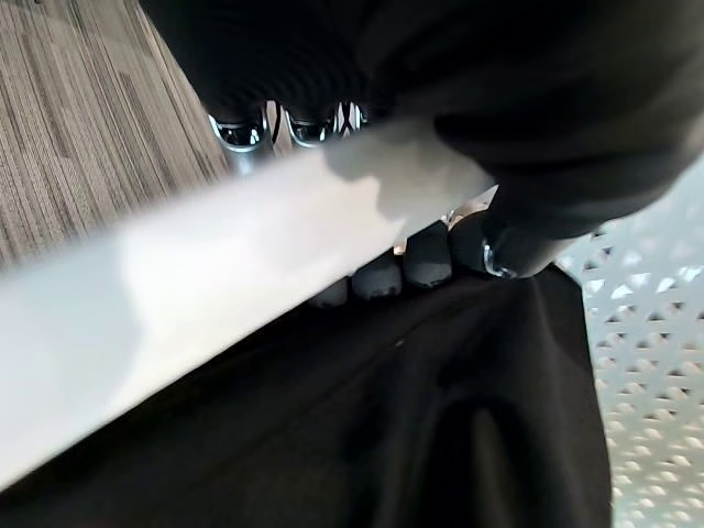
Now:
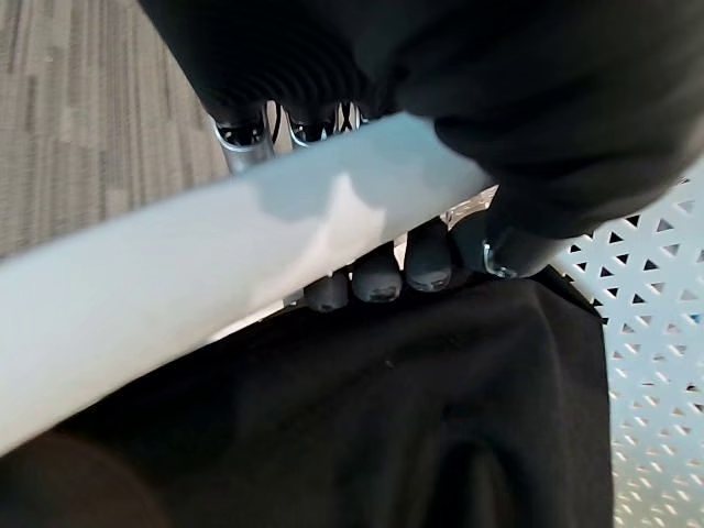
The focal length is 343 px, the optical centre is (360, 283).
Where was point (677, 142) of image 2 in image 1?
on the gripper
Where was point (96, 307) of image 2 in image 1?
out of view
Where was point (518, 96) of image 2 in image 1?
on the gripper
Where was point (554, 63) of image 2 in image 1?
on the gripper
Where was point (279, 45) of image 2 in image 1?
on the gripper
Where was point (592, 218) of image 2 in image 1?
on the gripper
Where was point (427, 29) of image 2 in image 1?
on the gripper
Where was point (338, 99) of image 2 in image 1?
on the gripper
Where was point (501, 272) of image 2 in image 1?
on the gripper
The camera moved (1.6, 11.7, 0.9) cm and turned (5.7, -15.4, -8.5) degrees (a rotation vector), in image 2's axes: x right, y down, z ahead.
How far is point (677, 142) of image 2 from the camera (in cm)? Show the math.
In image 1: it moves with the camera, so can't triangulate
Depth by eye: about 5.0 cm
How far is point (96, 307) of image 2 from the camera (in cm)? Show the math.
In image 1: out of view, so can't triangulate
Depth by eye: about 6.2 cm
